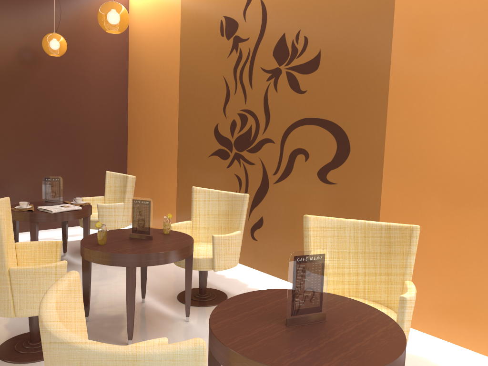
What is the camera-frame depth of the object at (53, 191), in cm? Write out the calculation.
Opposite edges: (55, 176), (55, 204)
Real size parallel to the image plane ≈ 31.6 cm
Apparent size = 204 - 176 = 28 px
Focal length ≈ 420 px
Depth = focal length * real size / apparent size = 420 * 31.6 / 28 = 474.0 cm
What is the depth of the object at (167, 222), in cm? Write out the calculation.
Opposite edges: (168, 213), (167, 234)
Real size parallel to the image plane ≈ 17.7 cm
Apparent size = sqrt((168 - 167)^2 + (234 - 213)^2) = 21 px
Depth = focal length * real size / apparent size = 420 * 17.7 / 21 = 354.0 cm
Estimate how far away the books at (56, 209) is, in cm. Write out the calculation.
Opposite edges: (39, 210), (80, 206)
Real size parallel to the image plane ≈ 43.9 cm
Apparent size = sqrt((80 - 39)^2 + (210 - 206)^2) = 41 px
Depth = focal length * real size / apparent size = 420 * 43.9 / 41 = 449.7 cm
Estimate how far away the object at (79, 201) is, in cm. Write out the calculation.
Opposite edges: (70, 202), (88, 203)
Real size parallel to the image plane ≈ 20.9 cm
Apparent size = sqrt((88 - 70)^2 + (203 - 202)^2) = 18 px
Depth = focal length * real size / apparent size = 420 * 20.9 / 18 = 487.7 cm
